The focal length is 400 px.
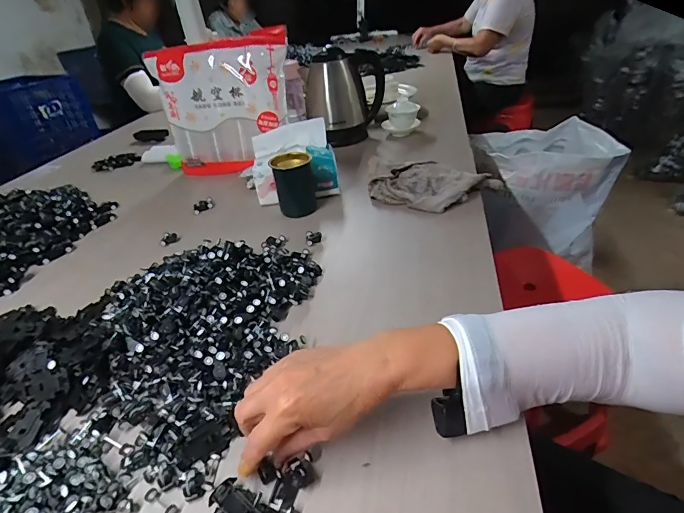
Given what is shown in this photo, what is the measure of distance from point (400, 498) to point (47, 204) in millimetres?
853

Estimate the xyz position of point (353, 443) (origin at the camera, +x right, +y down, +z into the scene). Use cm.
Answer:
(1.1, 17.0, 36.7)

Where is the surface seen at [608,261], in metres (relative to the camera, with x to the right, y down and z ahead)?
(1.012, 0.017, 1.537)

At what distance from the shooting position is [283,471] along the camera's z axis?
0.346 m

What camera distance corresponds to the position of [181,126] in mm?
935

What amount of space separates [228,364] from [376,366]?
0.195 metres

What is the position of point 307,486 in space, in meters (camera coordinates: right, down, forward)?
(-0.029, 0.195, 0.343)

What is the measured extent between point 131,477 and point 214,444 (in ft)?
0.242

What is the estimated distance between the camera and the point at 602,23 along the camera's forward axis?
214.3 cm

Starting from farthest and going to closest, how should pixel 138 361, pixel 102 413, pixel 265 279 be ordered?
1. pixel 265 279
2. pixel 138 361
3. pixel 102 413

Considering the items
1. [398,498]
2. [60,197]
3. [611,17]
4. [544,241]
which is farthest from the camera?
[611,17]

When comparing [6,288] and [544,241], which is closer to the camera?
[6,288]

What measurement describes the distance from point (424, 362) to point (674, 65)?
8.353 ft

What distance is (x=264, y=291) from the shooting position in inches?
21.28

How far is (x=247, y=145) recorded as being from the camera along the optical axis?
37.27 inches

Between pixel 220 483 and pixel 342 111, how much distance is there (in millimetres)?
932

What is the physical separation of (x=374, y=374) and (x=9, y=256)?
0.685m

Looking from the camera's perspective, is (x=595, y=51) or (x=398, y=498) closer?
(x=398, y=498)

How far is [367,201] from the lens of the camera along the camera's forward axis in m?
0.771

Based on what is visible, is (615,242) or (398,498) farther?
(615,242)

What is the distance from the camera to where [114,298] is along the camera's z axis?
1.882ft

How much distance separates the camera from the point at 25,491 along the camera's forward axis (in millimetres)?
331

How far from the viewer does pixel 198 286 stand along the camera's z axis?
0.526m
